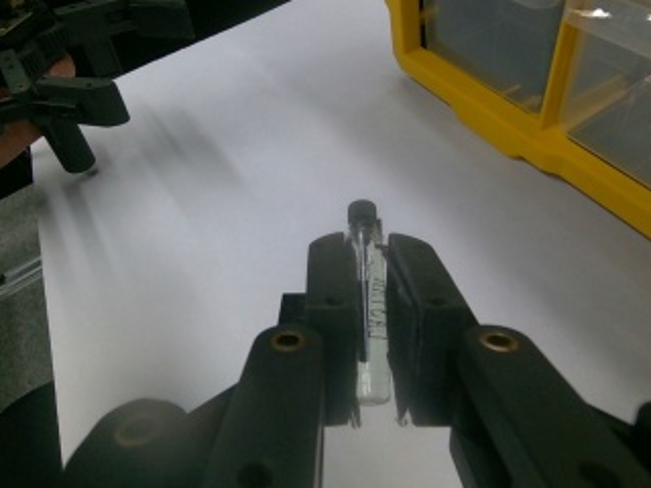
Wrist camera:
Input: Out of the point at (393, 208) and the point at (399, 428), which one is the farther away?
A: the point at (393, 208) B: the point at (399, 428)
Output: A
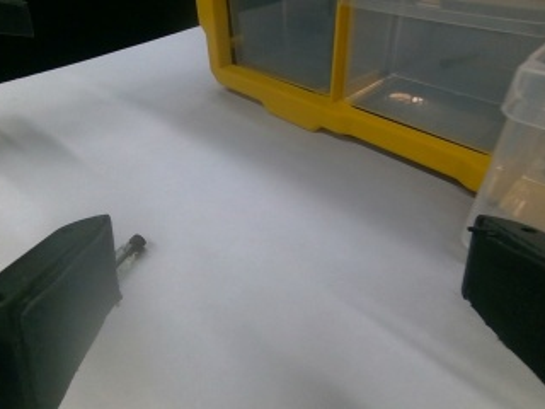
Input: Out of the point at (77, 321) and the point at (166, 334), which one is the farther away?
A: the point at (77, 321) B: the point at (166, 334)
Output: B
